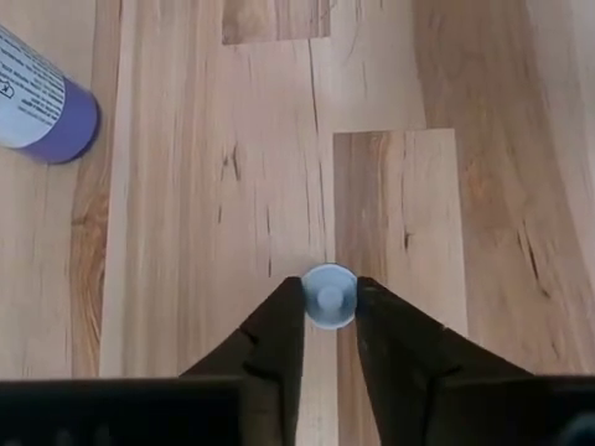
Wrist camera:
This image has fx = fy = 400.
Checking: how far is the spot at pixel 346,382 from my camera right now in cm? Tell me briefly.
=> The depth is 13.6 cm.
Which is nearer to us in this shot, the spot at pixel 570,24 or the small whitish food coloring bottle located at 327,297? Tell me briefly.
=> Should be the small whitish food coloring bottle located at 327,297.
Quick one: depth of the spot at pixel 185,157 in cm? Tell me briefly.
=> It's roughly 15.6 cm from the lens.
Could you check if the spot at pixel 319,198 is closer to the camera than 20 cm?
=> Yes
Let me check the distance from the spot at pixel 346,382 to the small whitish food coloring bottle located at 327,297. [cm] Tell me briefly.
=> Around 4.7 cm, point to point.
So how far away from us is the spot at pixel 548,166 in this picture in cm? Tell me briefly.
=> Estimated at 14.0 cm.
The spot at pixel 185,157 is how far from the spot at pixel 570,24 in cm? Tell me briefly.
=> That's roughly 15.2 cm.
